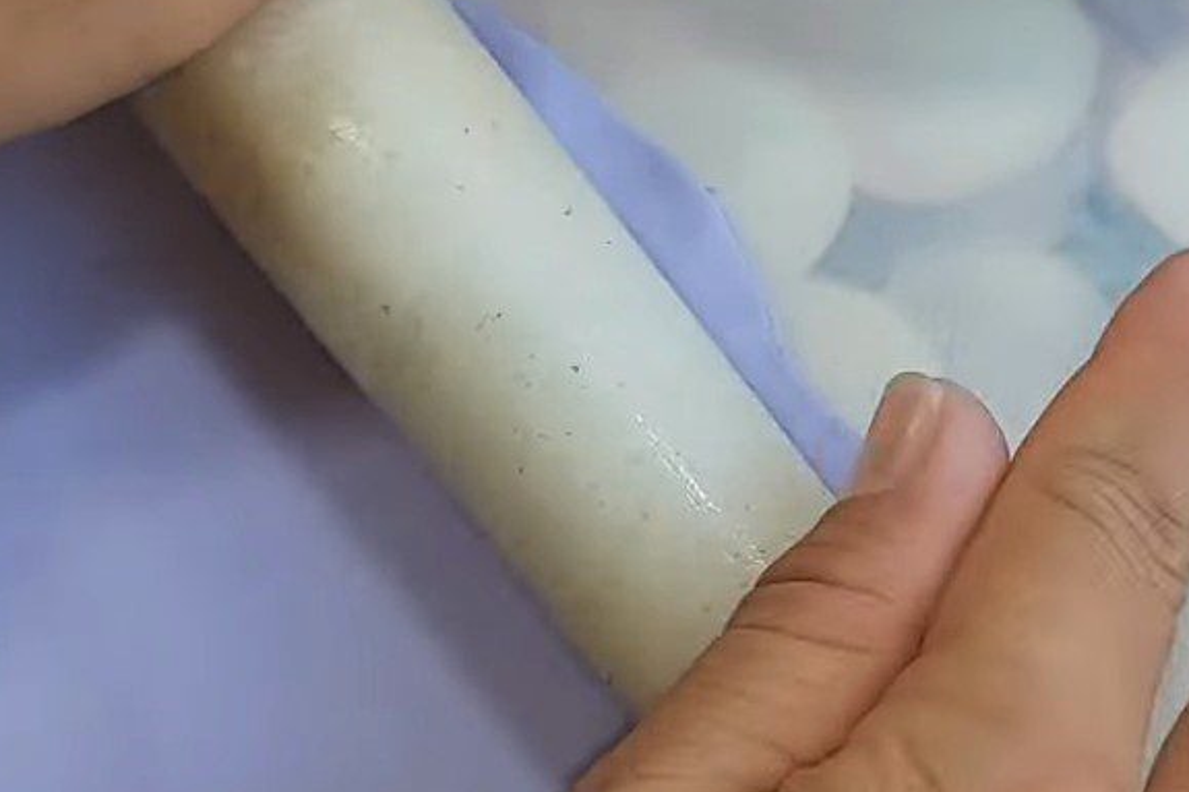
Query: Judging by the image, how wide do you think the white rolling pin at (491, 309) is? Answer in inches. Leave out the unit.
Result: 1.6
